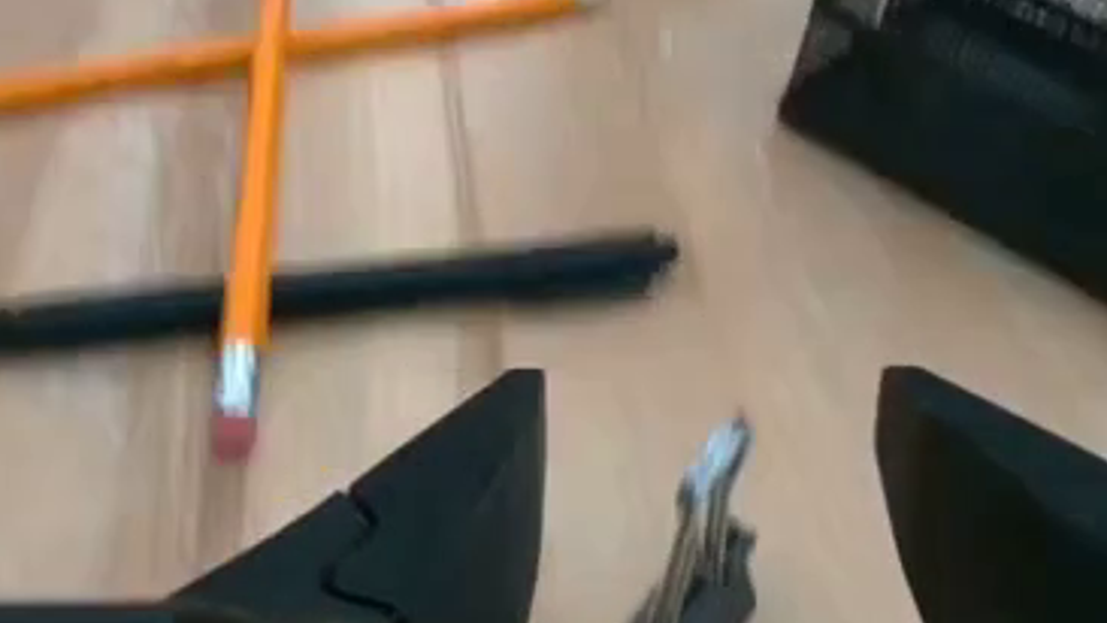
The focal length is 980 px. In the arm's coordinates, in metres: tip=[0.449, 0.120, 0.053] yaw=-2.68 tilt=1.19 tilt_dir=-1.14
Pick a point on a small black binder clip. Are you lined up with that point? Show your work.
Small black binder clip: pixel (679, 597)
Spot straight below the gripper: (664, 577)
Offset right in the picture ~ 0.002 m
Offset up in the picture ~ -0.002 m
Picture right, in the arm's axes = (cos(yaw), sin(yaw)) = (cos(-2.68), sin(-2.68)) = (-0.895, -0.445)
Picture up, in the arm's axes = (-sin(yaw), cos(yaw)) = (0.445, -0.895)
Move = offset right * picture right + offset up * picture up = 0.002 * (-0.895, -0.445) + (-0.002) * (0.445, -0.895) = (-0.003, 0.001) m
Target = tip + move = (0.449, 0.120) + (-0.003, 0.001) = (0.446, 0.121) m
Distance to move = sqrt((-0.003)**2 + 0.001**2) = 0.003 m
Lined up (within 0.02 m)? 0.003 < 0.02, so yes
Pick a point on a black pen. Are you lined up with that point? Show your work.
Black pen: pixel (313, 285)
Spot straight below the gripper: (664, 577)
Offset right in the picture ~ -0.065 m
Offset up in the picture ~ 0.067 m
Picture right, in the arm's axes = (cos(yaw), sin(yaw)) = (cos(-2.68), sin(-2.68)) = (-0.895, -0.445)
Picture up, in the arm's axes = (-sin(yaw), cos(yaw)) = (0.445, -0.895)
Move = offset right * picture right + offset up * picture up = -0.065 * (-0.895, -0.445) + 0.067 * (0.445, -0.895) = (0.088, -0.031) m
Target = tip + move = (0.449, 0.120) + (0.088, -0.031) = (0.537, 0.089) m
Distance to move = sqrt(0.088**2 + (-0.031)**2) = 0.093 m
Lined up (within 0.02 m)? 0.093 >= 0.02, so no
